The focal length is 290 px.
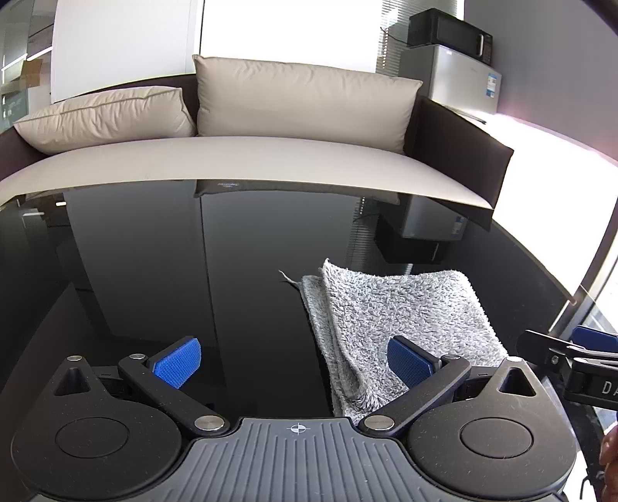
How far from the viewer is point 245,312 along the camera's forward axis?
23.8 centimetres

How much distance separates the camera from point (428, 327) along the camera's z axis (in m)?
0.21

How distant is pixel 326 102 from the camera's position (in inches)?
40.72

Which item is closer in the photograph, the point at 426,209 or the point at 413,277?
the point at 413,277

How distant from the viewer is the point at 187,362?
4.66 inches

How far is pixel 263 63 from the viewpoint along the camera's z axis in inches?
38.71

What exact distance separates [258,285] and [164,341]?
0.10 metres

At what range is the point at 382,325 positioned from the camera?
211mm

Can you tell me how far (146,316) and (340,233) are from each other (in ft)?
0.81

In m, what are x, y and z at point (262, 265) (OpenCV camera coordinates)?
(-0.034, -0.006, 0.295)

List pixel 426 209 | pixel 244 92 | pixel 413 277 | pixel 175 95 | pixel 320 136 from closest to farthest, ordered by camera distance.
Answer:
pixel 413 277 < pixel 426 209 < pixel 175 95 < pixel 244 92 < pixel 320 136

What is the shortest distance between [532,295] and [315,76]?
3.682 ft

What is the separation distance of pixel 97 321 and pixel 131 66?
5.346 ft

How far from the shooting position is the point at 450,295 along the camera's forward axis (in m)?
0.23

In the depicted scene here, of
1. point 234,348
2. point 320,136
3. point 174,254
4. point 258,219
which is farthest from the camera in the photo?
point 320,136

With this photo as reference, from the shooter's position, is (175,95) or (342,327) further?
(175,95)

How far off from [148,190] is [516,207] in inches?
68.40

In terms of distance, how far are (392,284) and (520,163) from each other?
1597mm

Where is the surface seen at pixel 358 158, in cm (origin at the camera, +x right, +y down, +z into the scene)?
(20.6, -37.3, 89.2)

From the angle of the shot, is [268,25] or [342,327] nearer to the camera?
[342,327]

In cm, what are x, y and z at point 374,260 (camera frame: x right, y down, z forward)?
(8.9, -1.3, 31.9)

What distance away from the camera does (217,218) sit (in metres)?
0.38

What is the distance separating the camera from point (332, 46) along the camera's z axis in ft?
3.77
